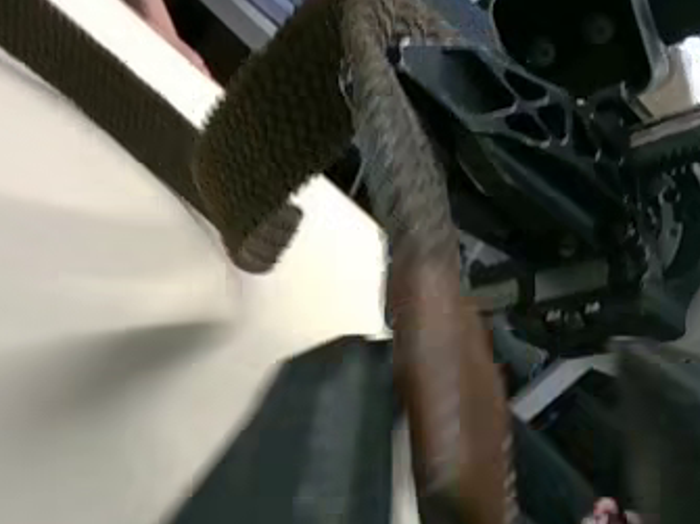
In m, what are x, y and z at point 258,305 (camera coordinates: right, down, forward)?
(-0.034, 0.017, 0.318)

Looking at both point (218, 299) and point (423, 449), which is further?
point (218, 299)

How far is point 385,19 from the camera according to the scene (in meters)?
0.134

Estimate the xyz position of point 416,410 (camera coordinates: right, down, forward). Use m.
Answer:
(0.006, 0.014, 0.079)

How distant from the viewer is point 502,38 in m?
0.224

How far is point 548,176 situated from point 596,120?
29 millimetres

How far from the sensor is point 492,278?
0.617 ft

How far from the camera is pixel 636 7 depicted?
8.26 inches

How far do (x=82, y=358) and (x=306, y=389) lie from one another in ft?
0.550

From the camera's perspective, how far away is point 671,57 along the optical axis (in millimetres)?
221

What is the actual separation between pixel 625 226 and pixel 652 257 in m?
0.019

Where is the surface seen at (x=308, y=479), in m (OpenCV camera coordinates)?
(-0.003, 0.017, 0.065)

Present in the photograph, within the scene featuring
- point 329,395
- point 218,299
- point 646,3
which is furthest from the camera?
point 218,299

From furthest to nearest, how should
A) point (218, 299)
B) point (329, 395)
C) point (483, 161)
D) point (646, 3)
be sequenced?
point (218, 299)
point (646, 3)
point (483, 161)
point (329, 395)

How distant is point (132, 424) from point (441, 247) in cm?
14.9

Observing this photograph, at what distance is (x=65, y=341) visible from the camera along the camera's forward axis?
0.749 ft

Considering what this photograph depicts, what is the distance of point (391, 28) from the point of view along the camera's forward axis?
13.3cm

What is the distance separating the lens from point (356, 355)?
0.081 m

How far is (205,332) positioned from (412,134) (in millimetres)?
181

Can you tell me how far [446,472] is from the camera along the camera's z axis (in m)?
0.075

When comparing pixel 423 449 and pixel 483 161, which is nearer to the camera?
pixel 423 449

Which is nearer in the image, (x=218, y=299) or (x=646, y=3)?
(x=646, y=3)
